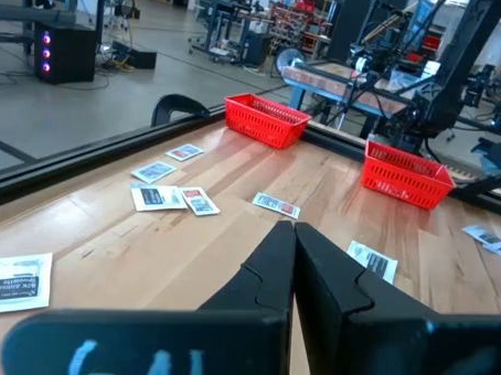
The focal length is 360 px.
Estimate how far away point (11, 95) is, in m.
2.39
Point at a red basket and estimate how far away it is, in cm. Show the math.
Location: (401, 174)
Edges: (364, 163), (448, 191)
Size in pixels = sqrt((448 - 364)^2 + (191 - 163)^2) = 89 px
Physical size ≈ 13.8 cm
Depth = focal length * physical size / size in pixels = 360 * 13.8 / 89 = 55.8 cm
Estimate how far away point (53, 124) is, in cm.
218.0
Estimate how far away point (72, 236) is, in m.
0.32
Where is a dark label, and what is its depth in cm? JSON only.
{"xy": [9, 288], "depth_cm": 25.6}
